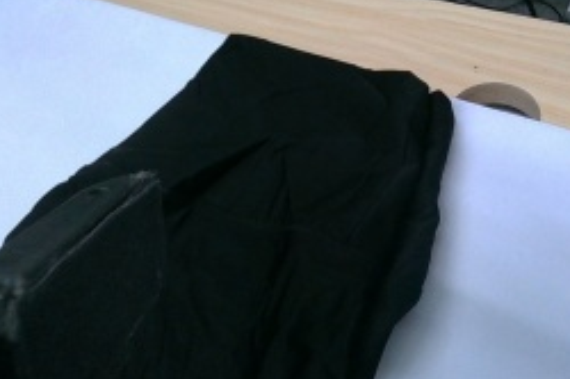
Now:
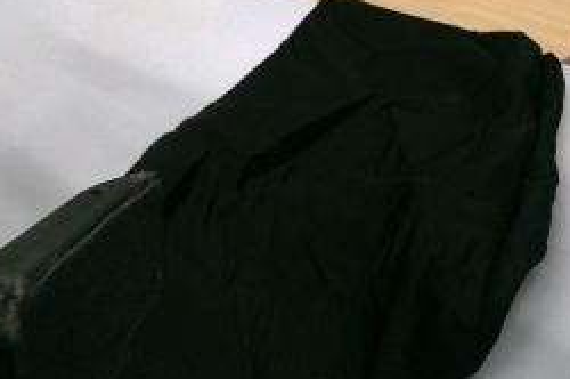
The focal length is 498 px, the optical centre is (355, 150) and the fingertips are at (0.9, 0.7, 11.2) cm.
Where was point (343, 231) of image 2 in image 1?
[230, 280]
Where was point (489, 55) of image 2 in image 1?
[379, 94]
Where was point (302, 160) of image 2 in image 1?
[195, 207]
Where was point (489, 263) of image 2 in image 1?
[359, 312]
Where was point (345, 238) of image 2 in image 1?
[232, 287]
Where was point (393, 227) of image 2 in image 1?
[274, 276]
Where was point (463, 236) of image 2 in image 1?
[336, 286]
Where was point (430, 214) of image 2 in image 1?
[305, 265]
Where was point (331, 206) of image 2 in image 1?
[221, 254]
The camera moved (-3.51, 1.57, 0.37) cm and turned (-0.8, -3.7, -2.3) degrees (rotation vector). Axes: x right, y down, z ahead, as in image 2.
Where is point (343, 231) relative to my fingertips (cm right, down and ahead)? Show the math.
Same point in image 1: (230, 280)
Lens distortion: small
Without the rotation = (230, 280) rotated by (0.8, 3.7, 2.3) degrees = (259, 266)
Parallax in x = 259 − 343 = -84 px
Pixels from centre = 259 − 355 = -96 px
Depth = (focal length × move right − pixels from centre × move ahead) ÷ parallax = (498 × (-3.51) − (-96) × 0.37) ÷ (-84) = (-1747.98 − (-35.52)) ÷ (-84) = -1712.46 ÷ (-84) = 20.4 cm
Right of the camera = (x − centre x) × depth ÷ focal length = (343 − 355) × 20.4 ÷ 498 = -0.5 cm
Down from the camera = (y − centre y) × depth ÷ focal length = (231 − 150) × 20.4 ÷ 498 = 3.3 cm
Offset = (right, down, depth) − fingertips = (-0.5, 3.3, 20.4) − (0.9, 0.7, 11.2) = (-1.4, 2.6, 9.2) cm
Would closing now pinch that exact spot? no
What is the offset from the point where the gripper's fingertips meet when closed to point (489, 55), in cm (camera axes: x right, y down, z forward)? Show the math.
Same point in image 1: (379, 94)
Lens distortion: small
Without the rotation = (379, 94) rotated by (0.8, 3.7, 2.3) degrees = (414, 88)
Parallax in x = 414 − 489 = -75 px
Pixels from centre = 414 − 355 = 59 px
Depth = (focal length × move right − pixels from centre × move ahead) ÷ parallax = (498 × (-3.51) − 59 × 0.37) ÷ (-75) = (-1747.98 − 21.83) ÷ (-75) = -1769.81 ÷ (-75) = 23.6 cm
Right of the camera = (x − centre x) × depth ÷ focal length = (489 − 355) × 23.6 ÷ 498 = 6.4 cm
Down from the camera = (y − centre y) × depth ÷ focal length = (55 − 150) × 23.6 ÷ 498 = -4.5 cm
Offset = (right, down, depth) − fingertips = (6.4, -4.5, 23.6) − (0.9, 0.7, 11.2) = (5.5, -5.2, 12.4) cm
Would closing now pinch that exact spot? no
